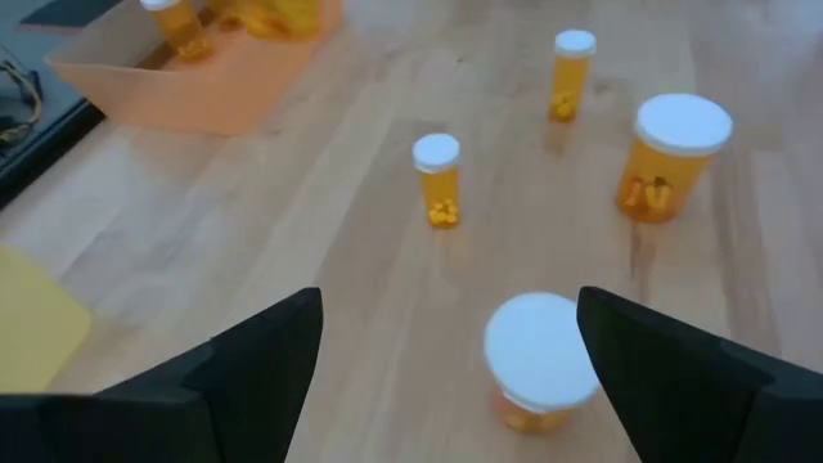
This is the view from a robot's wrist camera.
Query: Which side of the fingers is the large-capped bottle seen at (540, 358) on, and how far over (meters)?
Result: For the large-capped bottle seen at (540, 358): 0.036 m to the right.
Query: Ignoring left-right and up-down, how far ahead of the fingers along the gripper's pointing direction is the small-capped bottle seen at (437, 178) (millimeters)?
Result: About 140 mm, forward only.
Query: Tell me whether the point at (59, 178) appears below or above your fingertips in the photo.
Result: The point at (59, 178) appears above the fingertips in the photo.
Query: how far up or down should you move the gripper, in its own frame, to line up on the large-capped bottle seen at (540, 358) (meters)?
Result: The up/down move of the end effector in its own frame that lines it up with the large-capped bottle seen at (540, 358) is 0.039 m down.
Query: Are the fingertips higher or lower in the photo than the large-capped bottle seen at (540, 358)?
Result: In the photo, the fingertips appear higher than the large-capped bottle seen at (540, 358).
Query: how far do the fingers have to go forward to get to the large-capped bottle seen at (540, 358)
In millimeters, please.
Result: 32 mm or so.
